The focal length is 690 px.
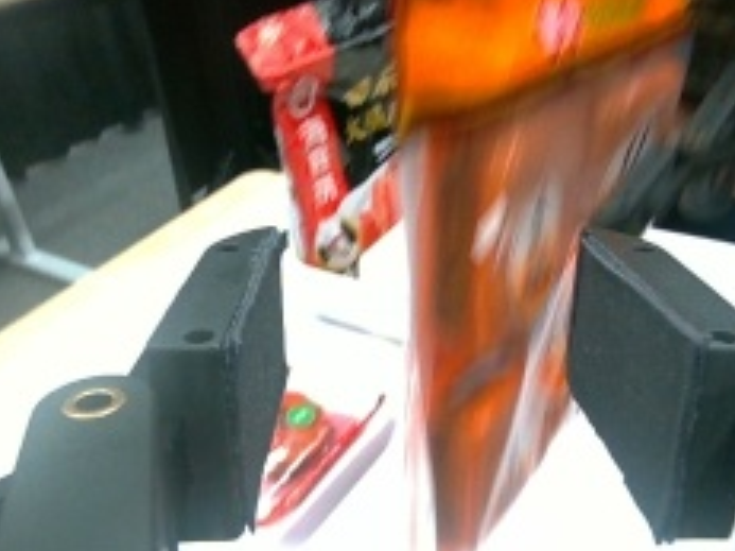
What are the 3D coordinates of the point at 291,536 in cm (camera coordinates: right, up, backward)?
(-4.1, -13.9, -36.2)

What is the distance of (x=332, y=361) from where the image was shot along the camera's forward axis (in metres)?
0.480

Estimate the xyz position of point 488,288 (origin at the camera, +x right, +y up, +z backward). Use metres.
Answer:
(0.030, -0.003, -0.172)

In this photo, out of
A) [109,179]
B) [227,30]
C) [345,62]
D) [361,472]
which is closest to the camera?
[361,472]

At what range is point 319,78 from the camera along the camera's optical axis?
0.435 metres

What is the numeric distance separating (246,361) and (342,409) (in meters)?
0.347

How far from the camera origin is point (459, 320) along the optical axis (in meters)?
0.165

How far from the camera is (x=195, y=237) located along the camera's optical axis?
647mm

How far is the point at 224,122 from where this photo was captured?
162.6cm

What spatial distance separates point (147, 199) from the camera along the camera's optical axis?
88.95 inches

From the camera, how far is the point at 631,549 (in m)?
0.339

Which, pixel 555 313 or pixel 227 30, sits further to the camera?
pixel 227 30

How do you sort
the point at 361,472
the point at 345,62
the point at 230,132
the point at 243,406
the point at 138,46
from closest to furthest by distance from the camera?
the point at 243,406 → the point at 361,472 → the point at 345,62 → the point at 230,132 → the point at 138,46

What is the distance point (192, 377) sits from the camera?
3.09 inches

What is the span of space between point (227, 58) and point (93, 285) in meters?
1.036

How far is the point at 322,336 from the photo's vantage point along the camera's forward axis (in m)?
0.506

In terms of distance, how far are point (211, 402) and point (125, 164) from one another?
261.9 centimetres

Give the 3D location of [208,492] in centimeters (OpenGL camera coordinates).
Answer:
(-1.9, -2.6, -8.3)

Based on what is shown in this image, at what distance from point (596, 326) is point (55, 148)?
272.9cm

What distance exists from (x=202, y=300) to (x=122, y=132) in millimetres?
2896

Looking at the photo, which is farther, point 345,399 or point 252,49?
point 345,399

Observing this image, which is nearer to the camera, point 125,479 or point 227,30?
point 125,479

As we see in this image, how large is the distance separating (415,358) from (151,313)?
43.2 cm
